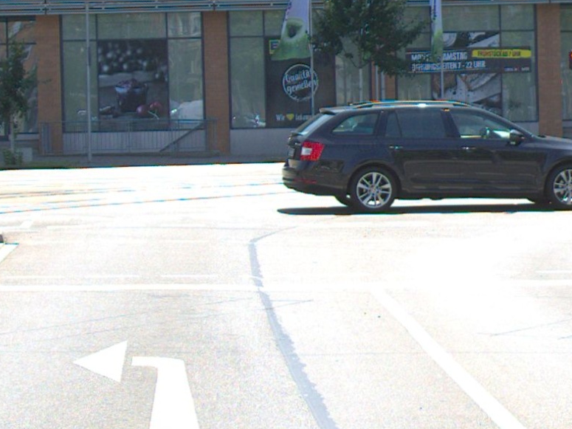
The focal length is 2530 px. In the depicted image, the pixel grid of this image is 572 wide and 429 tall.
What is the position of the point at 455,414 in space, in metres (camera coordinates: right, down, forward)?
(0.88, 1.03, 13.09)

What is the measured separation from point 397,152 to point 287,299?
13116mm

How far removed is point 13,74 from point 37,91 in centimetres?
115

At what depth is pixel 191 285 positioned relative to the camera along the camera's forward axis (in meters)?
22.2

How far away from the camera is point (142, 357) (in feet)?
52.3

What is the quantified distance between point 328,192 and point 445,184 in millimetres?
1570

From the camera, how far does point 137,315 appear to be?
19001 mm

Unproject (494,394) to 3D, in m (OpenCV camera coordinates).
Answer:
(1.15, 0.99, 14.01)

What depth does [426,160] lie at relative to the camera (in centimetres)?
3374

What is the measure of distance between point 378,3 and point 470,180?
126 ft

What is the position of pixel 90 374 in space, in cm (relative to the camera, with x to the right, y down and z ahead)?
(-115, 94, 1491)

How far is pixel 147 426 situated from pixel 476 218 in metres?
20.3

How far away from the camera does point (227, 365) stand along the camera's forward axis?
15561mm

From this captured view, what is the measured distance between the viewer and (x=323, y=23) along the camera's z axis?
3116 inches

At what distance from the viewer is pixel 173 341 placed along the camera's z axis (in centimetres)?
1700

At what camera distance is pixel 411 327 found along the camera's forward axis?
59.5 ft

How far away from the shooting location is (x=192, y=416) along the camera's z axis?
1280cm
